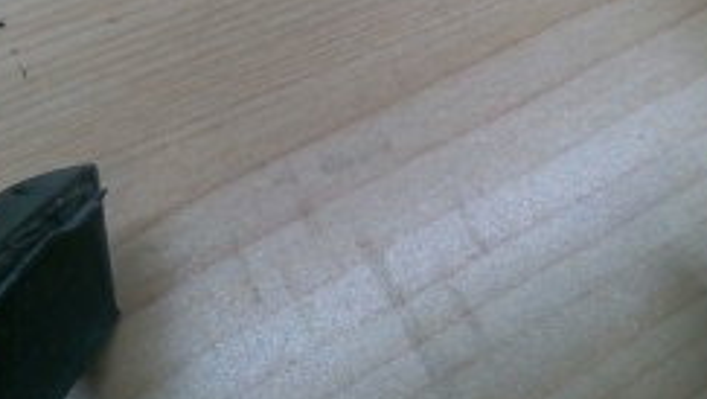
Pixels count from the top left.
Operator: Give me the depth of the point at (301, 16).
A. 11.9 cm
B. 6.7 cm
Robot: A
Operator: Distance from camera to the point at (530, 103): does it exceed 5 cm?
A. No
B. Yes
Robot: B
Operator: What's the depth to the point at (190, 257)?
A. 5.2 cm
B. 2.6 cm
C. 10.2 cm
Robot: C
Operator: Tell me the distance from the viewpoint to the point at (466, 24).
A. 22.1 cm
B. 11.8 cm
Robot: B
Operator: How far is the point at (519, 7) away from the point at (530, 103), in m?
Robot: 0.022 m
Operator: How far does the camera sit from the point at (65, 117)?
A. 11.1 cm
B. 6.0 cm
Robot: A
